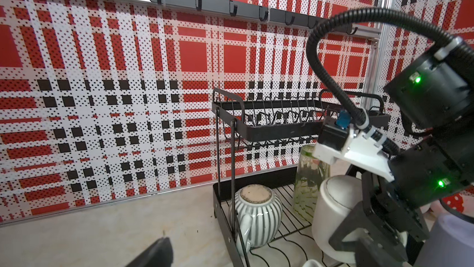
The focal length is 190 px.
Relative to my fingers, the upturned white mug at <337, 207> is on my right.
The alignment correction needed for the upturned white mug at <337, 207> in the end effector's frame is 97 millimetres to the right and 96 millimetres down.
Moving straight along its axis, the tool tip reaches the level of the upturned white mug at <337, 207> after 121 millimetres.
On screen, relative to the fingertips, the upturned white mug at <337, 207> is higher.
